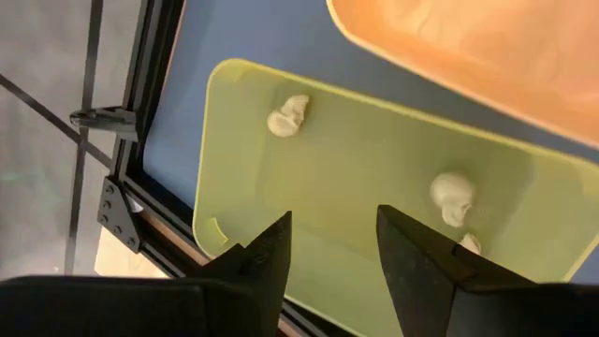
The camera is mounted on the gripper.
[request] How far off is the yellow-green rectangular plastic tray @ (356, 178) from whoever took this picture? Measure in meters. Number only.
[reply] 0.215
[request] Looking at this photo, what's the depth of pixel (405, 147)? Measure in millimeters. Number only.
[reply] 194
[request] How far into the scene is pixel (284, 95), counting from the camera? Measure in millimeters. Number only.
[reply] 216
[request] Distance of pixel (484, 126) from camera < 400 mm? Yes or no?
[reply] yes
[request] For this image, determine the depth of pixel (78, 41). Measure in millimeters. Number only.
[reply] 1475
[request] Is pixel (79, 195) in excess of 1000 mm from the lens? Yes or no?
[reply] yes
